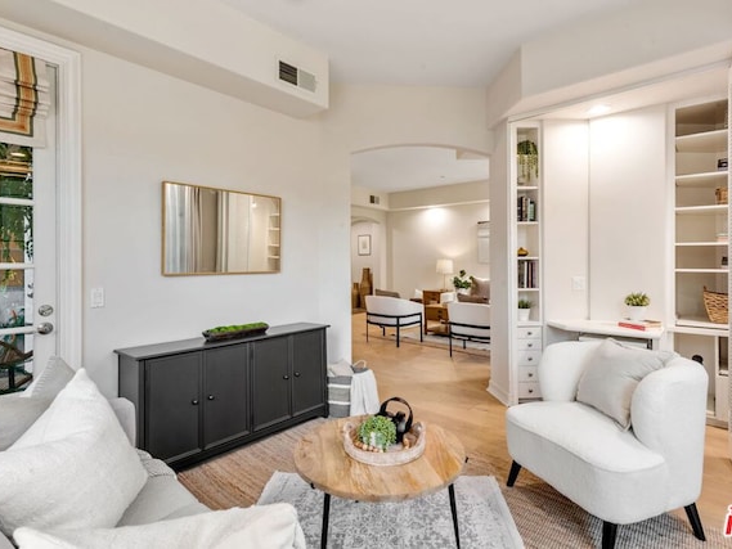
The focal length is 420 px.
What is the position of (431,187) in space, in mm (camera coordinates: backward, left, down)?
(-9355, -1454, -1935)

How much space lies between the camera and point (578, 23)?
9.91 feet

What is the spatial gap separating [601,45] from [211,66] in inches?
105

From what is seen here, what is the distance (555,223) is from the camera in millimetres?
3787

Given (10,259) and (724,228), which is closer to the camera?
(10,259)

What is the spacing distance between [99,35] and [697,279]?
15.5 ft

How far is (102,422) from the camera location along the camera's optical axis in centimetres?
138

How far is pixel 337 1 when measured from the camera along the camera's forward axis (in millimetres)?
2750

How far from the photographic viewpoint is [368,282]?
1129cm

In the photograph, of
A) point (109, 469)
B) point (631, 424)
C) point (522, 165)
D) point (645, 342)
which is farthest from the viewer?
point (522, 165)

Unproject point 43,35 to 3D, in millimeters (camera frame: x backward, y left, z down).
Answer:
(-2376, 1777, -1319)

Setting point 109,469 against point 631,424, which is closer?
point 109,469

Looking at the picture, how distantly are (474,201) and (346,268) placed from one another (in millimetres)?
5444

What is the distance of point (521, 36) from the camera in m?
3.20

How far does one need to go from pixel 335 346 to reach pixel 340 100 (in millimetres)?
2295

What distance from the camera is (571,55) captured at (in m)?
3.08

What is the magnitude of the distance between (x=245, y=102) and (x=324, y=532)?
299 centimetres

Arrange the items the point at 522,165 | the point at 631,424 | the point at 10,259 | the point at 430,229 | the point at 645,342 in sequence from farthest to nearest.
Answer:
the point at 430,229, the point at 522,165, the point at 645,342, the point at 10,259, the point at 631,424

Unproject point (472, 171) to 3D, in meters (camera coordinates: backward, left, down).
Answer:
(-7.82, -1.98, -1.91)

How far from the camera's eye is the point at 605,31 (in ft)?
9.59

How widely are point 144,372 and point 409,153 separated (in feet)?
16.3

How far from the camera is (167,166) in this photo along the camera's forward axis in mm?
2924

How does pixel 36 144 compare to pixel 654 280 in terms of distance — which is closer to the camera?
pixel 36 144
